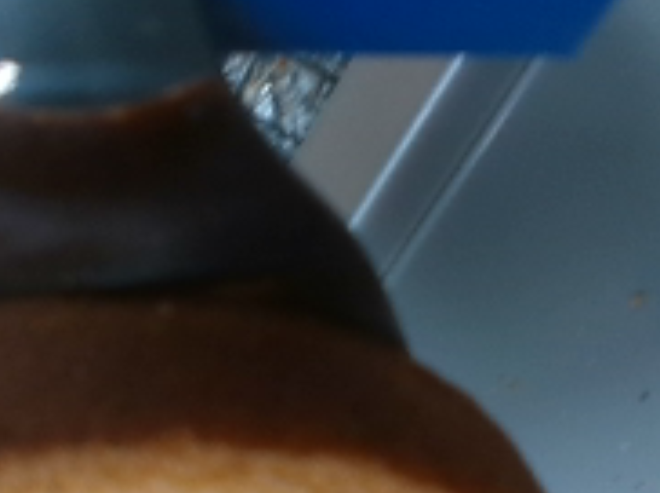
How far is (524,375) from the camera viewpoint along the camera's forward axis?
180 mm

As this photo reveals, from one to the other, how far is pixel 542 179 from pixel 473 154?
11mm

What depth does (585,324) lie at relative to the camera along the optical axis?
0.581 ft

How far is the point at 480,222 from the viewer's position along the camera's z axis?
16.7 cm

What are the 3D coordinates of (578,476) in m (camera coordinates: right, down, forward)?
(0.042, 0.039, 0.190)

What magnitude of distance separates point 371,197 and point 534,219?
25 millimetres

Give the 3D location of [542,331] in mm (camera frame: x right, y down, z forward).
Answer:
(34, 14, 177)

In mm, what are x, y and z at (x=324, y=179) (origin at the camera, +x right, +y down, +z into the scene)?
(-1, -10, 173)

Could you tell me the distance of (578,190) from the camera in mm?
167

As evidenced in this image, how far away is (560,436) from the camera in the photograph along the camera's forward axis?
0.610 ft

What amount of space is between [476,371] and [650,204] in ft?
0.123

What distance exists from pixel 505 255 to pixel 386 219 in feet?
0.064

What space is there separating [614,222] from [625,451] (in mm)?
43

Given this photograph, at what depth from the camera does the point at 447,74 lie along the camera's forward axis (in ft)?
0.524

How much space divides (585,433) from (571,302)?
25 mm

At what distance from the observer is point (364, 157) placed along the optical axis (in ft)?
0.552

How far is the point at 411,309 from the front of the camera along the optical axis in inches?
6.78

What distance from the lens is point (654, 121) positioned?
164mm
